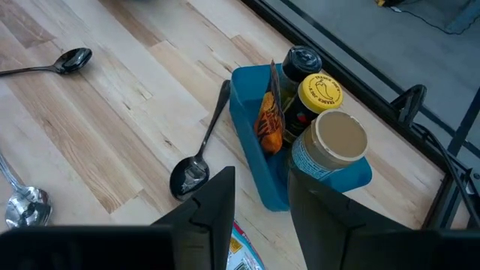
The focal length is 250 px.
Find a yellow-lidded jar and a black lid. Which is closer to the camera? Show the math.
Yellow-lidded jar: at (319, 97), depth ≈ 26.2 cm
Black lid: at (302, 62), depth ≈ 28.9 cm
Depths: 26.2 < 28.9
Closer: yellow-lidded jar
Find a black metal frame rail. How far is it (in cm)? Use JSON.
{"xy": [440, 214], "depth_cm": 34.1}
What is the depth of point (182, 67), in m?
0.380
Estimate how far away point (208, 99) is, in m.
0.364
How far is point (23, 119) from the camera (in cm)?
29.3
